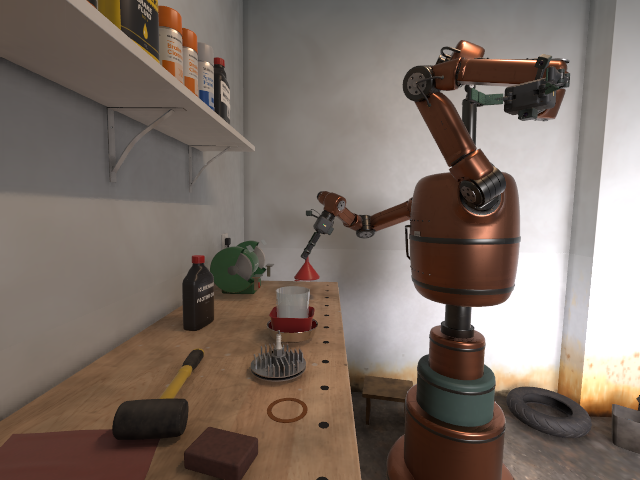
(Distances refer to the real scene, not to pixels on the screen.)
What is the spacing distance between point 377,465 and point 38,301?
5.330 ft

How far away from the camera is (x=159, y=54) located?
26.14 inches

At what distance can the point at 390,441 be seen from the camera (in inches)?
70.05

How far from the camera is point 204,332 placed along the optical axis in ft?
3.234

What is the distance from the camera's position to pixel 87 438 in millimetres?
525

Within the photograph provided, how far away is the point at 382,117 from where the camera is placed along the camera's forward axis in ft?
6.870

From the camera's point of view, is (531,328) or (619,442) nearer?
(619,442)

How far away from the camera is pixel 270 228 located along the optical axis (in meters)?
2.179

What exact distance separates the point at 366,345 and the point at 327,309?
3.724 feet

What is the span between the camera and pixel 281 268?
7.218ft

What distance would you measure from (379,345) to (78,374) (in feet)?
5.991

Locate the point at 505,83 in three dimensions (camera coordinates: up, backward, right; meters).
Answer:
(0.421, -0.872, 0.499)

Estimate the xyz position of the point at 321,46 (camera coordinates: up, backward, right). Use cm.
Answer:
(123.2, -206.6, 1.0)

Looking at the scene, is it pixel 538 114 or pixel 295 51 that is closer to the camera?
pixel 538 114

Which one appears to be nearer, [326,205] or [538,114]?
[538,114]

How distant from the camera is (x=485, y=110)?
81.58 inches

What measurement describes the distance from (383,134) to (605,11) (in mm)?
1419

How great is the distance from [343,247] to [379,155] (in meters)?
0.647

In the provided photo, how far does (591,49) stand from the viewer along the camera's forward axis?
1.981 metres

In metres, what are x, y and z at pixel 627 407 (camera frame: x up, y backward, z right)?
(-1.040, -2.014, 1.909)

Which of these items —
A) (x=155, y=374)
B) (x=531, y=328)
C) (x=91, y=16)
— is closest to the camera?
(x=91, y=16)

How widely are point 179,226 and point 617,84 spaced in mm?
2461

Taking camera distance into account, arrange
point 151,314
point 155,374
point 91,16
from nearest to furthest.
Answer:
point 91,16 → point 155,374 → point 151,314
